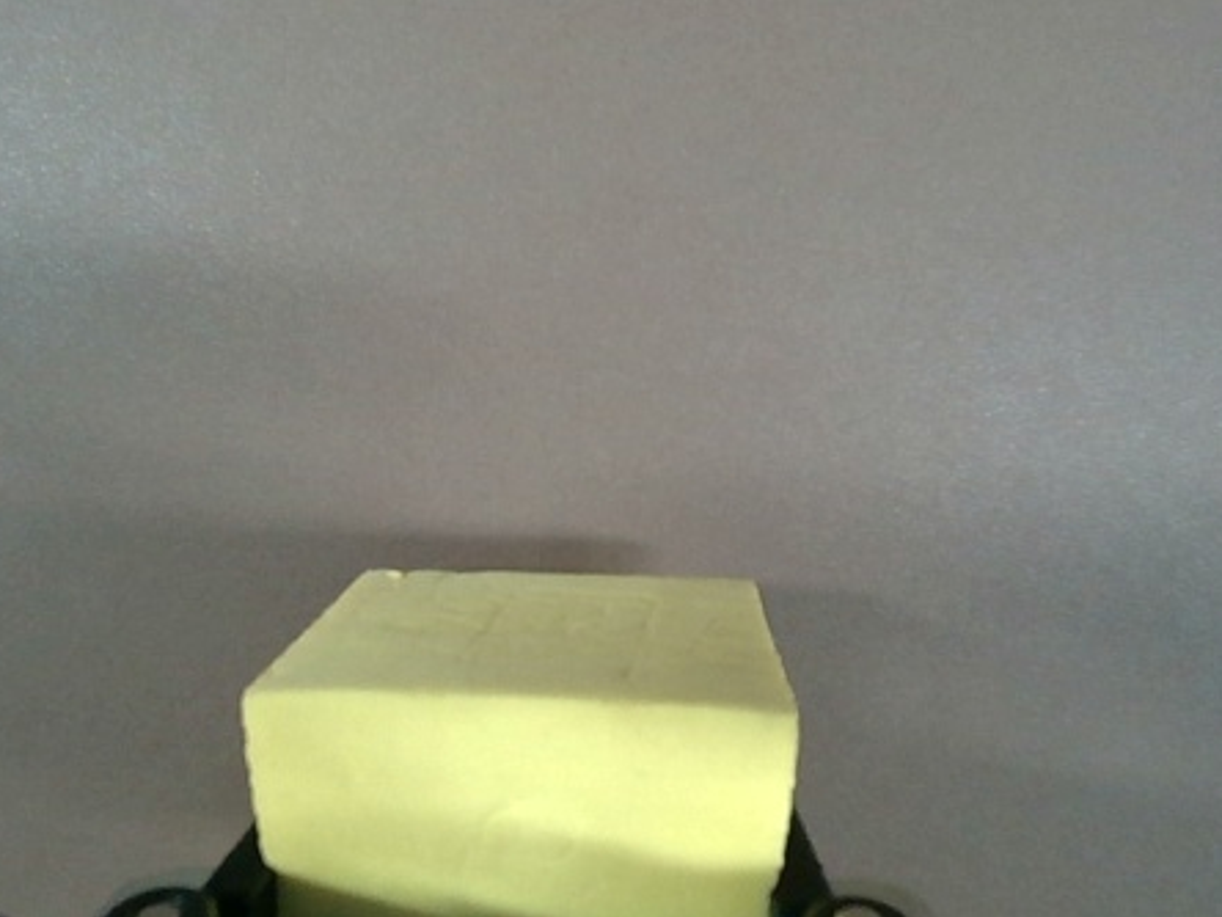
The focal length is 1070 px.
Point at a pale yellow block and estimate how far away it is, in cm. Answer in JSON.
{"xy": [521, 777], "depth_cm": 11.8}
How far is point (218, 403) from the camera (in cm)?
20.7
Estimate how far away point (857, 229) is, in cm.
20.8
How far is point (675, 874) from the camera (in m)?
0.119
